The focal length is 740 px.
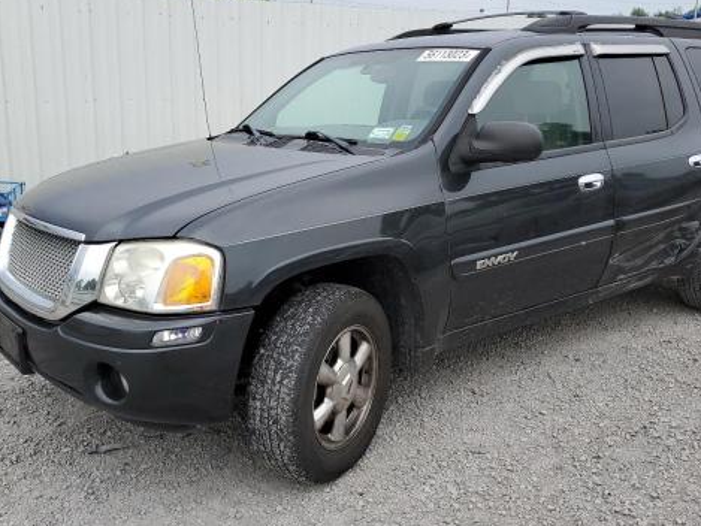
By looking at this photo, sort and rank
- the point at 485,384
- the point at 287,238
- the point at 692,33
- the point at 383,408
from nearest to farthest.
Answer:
the point at 287,238, the point at 383,408, the point at 485,384, the point at 692,33

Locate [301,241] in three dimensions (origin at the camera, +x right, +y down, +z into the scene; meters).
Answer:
(-0.18, -0.08, 2.64)

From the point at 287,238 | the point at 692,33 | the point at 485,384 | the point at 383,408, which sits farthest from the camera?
the point at 692,33

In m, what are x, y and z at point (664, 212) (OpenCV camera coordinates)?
(1.77, -0.28, 4.09)

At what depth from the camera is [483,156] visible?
10.0 feet

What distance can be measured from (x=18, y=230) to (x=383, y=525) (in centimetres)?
187

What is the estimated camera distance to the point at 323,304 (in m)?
2.73

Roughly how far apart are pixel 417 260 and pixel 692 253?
2351 millimetres

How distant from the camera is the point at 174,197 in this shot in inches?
106

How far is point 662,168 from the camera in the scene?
4019 millimetres

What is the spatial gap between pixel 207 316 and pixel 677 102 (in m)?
3.22

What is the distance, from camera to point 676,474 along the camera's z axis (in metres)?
2.97

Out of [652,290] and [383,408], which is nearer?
[383,408]

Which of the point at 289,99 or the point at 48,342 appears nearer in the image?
the point at 48,342

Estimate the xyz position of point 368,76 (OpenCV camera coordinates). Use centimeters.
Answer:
(9, -97, 383)

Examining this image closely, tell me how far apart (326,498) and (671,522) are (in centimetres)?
128

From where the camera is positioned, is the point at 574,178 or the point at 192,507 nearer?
the point at 192,507

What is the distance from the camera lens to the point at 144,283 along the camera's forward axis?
2472 millimetres

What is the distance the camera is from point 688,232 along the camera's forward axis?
4.34 m

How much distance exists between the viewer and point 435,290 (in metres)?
3.07

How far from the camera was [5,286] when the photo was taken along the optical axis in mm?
2959

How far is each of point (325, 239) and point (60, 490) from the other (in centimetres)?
142

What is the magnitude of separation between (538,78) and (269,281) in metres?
1.82
